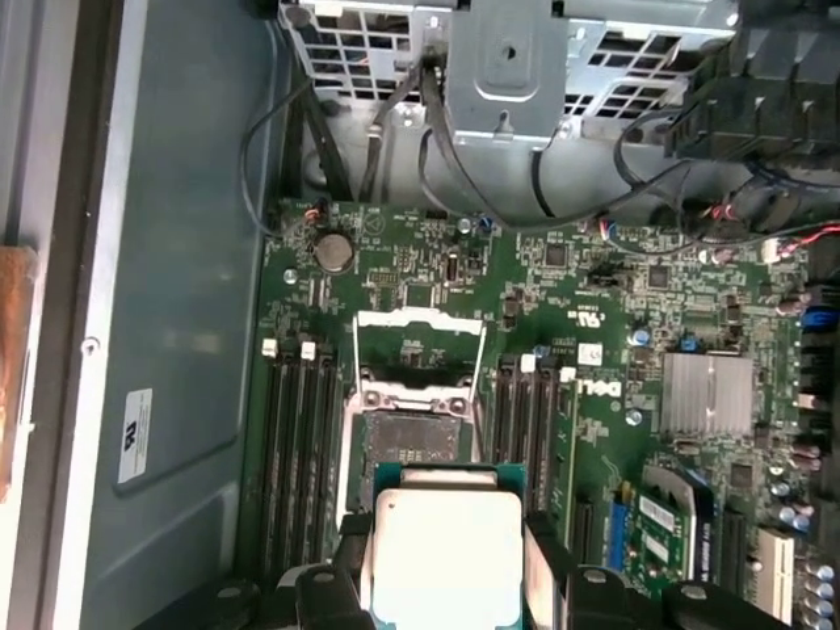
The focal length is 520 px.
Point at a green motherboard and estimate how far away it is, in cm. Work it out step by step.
Pixel: (608, 368)
Opposite edges: (249, 390), (796, 410)
Apparent size = √((796 - 249)² + (410 - 390)²) = 547 px
Physical size ≈ 30.1 cm
Depth = focal length · physical size / apparent size = 520 · 30.1 / 547 = 28.6 cm
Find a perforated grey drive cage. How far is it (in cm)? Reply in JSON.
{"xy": [529, 62], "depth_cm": 21.2}
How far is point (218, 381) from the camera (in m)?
0.247
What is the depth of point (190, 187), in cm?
20.1
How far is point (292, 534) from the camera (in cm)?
28.1
